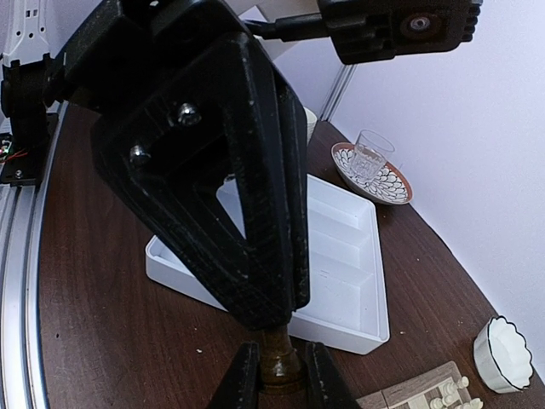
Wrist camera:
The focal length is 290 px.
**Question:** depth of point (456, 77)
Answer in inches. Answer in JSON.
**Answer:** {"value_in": 20.9}

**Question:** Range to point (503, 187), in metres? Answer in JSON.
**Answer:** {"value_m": 0.468}

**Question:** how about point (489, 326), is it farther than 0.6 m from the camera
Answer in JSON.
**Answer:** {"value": false}

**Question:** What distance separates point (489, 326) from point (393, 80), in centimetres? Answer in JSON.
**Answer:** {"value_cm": 62.0}

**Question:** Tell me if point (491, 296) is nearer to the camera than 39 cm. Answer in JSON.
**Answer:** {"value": false}

